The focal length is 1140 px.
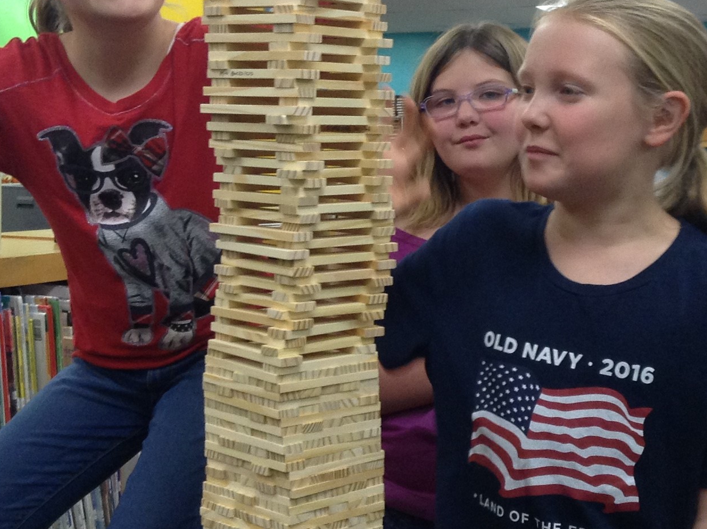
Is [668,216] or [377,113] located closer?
[377,113]

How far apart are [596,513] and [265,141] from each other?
0.56 metres

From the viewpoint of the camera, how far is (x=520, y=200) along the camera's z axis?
1962mm

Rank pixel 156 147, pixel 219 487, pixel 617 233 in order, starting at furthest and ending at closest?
pixel 156 147
pixel 617 233
pixel 219 487

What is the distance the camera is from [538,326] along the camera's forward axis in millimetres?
1324

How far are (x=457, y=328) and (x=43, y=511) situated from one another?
2.21 ft

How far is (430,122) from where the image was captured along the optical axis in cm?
208

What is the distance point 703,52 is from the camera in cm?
136

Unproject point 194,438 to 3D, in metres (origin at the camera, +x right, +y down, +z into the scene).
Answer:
(-0.21, 0.23, 1.53)

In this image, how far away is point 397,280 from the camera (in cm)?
146

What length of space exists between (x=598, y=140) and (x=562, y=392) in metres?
0.29

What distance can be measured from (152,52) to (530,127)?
2.09ft

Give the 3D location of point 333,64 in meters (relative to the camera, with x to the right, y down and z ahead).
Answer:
(-0.02, -0.19, 1.10)

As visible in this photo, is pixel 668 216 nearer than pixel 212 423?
No

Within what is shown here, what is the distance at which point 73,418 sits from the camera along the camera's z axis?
5.51 ft

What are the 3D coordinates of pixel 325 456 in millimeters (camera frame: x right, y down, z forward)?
(-27, 183, 1093)

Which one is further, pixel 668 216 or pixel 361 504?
pixel 668 216

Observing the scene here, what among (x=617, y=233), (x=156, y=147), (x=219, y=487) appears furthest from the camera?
(x=156, y=147)

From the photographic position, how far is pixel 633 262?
1.32 metres

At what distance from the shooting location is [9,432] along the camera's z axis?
1674 millimetres

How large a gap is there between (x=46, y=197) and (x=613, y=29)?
871 mm

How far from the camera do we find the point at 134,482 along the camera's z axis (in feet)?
5.09

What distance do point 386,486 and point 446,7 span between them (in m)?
11.4
